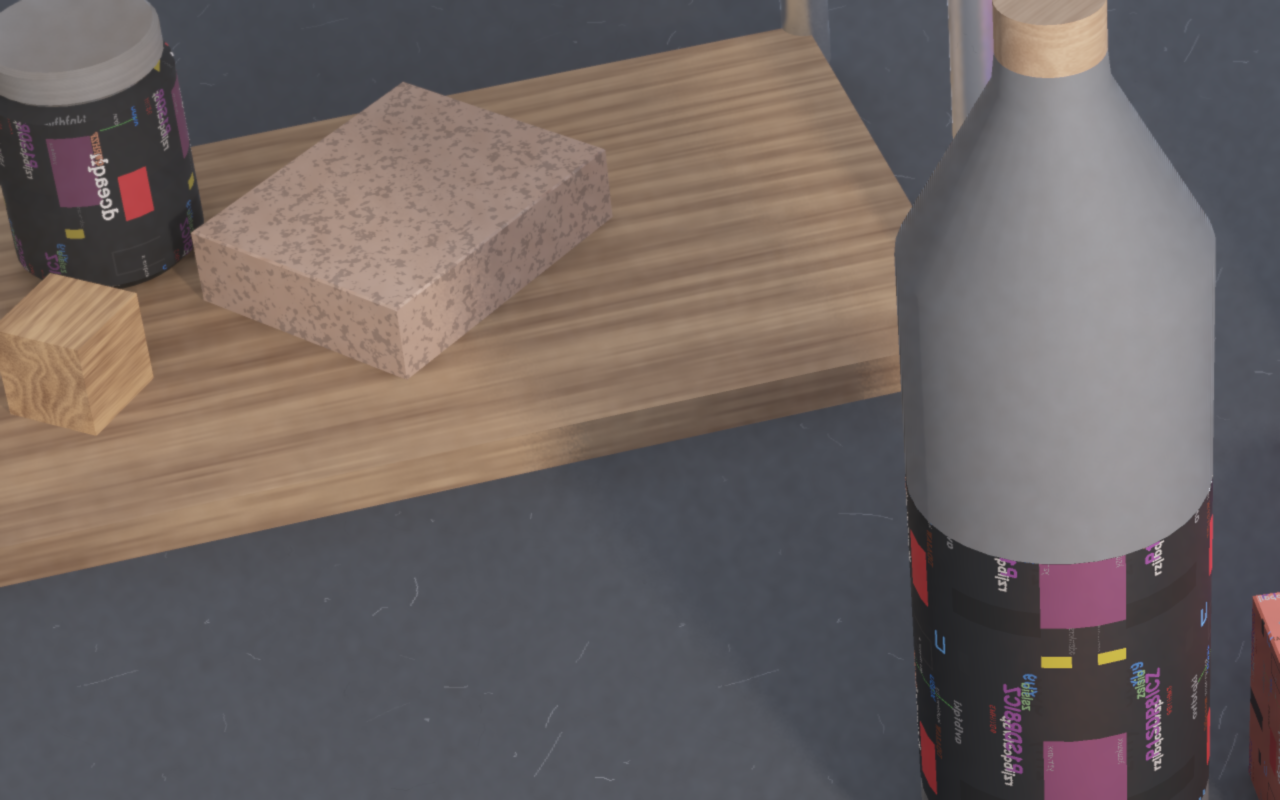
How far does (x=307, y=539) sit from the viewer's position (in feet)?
4.198

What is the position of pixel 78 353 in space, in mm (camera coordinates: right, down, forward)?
(-204, -17, 1291)

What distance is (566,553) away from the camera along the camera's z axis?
1.260m

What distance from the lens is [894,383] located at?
1.319 metres

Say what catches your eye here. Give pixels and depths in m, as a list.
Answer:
- box (403, 228): 1.348 m
- jar (94, 142): 1.344 m

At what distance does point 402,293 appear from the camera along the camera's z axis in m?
1.312

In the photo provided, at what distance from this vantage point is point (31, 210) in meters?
1.369

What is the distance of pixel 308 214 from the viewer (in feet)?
4.467

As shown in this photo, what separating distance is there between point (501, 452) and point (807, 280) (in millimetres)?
145

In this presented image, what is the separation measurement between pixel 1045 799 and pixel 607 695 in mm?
203

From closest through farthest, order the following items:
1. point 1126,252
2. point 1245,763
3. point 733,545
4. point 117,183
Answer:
point 1126,252, point 1245,763, point 733,545, point 117,183

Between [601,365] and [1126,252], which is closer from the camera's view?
[1126,252]

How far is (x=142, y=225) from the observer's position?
137.2 centimetres

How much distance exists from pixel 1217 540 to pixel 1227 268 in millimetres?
168

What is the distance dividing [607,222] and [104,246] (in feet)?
0.644

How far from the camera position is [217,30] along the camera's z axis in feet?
5.196

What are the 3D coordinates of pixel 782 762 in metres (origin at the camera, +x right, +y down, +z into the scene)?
(0.047, 0.119, 1.162)

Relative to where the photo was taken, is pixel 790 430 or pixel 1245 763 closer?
pixel 1245 763
